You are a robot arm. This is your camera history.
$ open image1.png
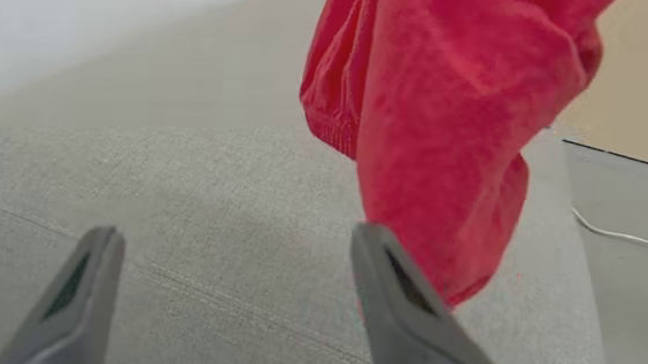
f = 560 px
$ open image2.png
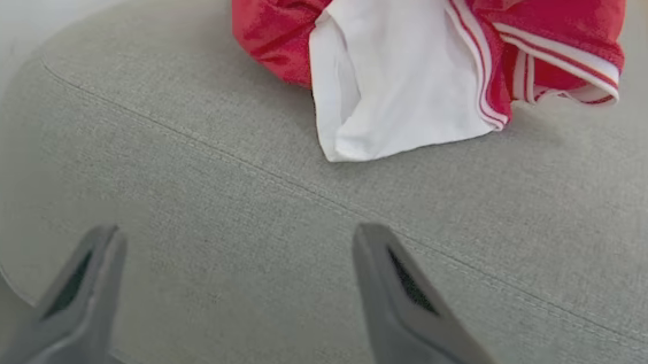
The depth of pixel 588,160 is 16.5 in.
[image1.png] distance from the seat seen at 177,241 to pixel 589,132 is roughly 57.8 in
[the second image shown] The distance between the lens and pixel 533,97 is 15.3 in.
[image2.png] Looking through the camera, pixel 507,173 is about 15.2 in away.
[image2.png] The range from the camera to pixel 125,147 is 14.7 in.
